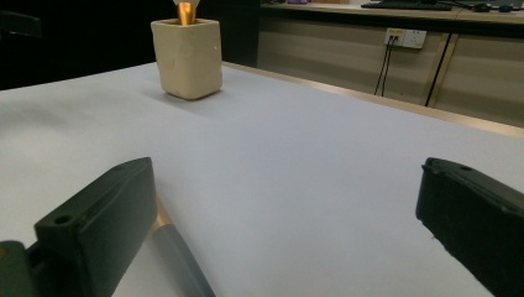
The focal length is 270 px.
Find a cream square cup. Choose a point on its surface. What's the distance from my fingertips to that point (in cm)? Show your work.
Where the fingertips would meet: at (282, 163), depth ~ 11.2 cm
Cream square cup: at (188, 50), depth ~ 37.6 cm
Ahead = object depth - fingertip depth = 37.6 - 11.2 = 26.4 cm
Right of the fingertips ~ -11.1 cm
Down from the fingertips ~ -14.4 cm
Straight-line distance = sqrt(ahead**2 + right**2 + down**2) = sqrt(26.4**2 + (-11.1)**2 + (-14.4)**2) = 32.1 cm
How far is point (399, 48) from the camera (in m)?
1.304
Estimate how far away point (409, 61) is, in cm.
130.7
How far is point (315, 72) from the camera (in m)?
1.600
